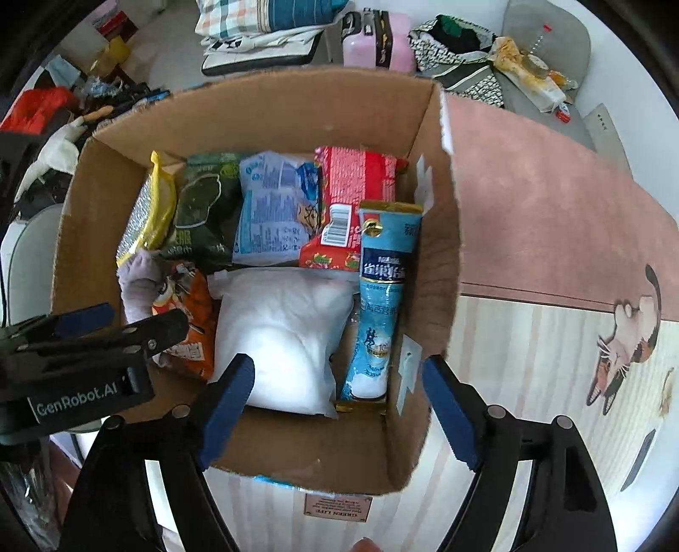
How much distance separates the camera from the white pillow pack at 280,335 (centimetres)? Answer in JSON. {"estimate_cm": 17.1}
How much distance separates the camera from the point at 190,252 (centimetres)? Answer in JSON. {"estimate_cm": 19.7}
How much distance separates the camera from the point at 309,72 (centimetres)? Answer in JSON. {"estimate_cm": 12.9}
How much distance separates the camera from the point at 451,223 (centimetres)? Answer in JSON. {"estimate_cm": 12.2}
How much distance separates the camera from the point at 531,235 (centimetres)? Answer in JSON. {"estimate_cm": 21.9}
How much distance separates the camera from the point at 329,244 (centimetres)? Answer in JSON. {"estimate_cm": 18.6}
